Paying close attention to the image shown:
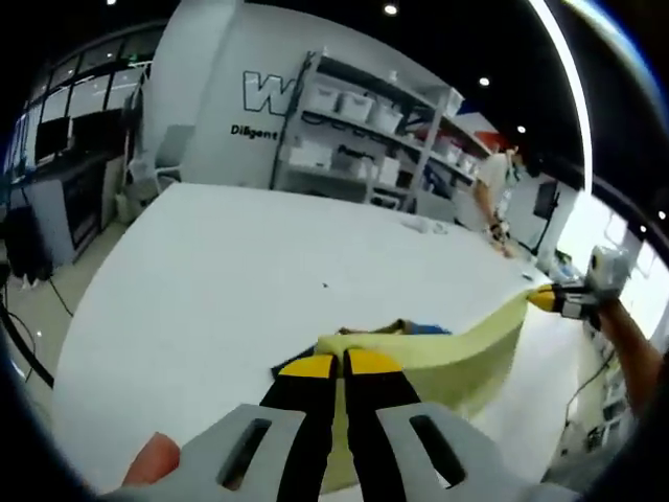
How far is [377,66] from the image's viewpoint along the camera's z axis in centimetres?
205.4

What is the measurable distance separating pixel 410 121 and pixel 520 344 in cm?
306.7

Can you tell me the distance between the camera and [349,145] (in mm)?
2539

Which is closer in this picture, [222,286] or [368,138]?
[222,286]

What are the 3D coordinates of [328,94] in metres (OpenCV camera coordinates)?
(-0.099, -1.402, 1.640)

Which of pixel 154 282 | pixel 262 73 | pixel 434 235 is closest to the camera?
pixel 154 282

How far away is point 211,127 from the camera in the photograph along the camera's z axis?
178.8 cm

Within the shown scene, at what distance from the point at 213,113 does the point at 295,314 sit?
240.5 cm

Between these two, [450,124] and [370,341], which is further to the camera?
[450,124]

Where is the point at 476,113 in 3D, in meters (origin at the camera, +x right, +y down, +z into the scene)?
(2.495, -2.516, 2.922)

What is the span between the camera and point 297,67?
1785 mm

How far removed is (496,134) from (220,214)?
517.7cm

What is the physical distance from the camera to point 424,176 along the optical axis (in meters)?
3.181

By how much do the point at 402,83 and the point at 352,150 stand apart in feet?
4.122

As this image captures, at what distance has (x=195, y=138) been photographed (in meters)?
1.768

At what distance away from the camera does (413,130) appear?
8.828 feet

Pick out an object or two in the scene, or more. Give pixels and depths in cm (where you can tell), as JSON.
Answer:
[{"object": "table", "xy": [230, 260], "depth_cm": 41.1}, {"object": "garment", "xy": [439, 356]}]

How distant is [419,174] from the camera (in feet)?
7.744
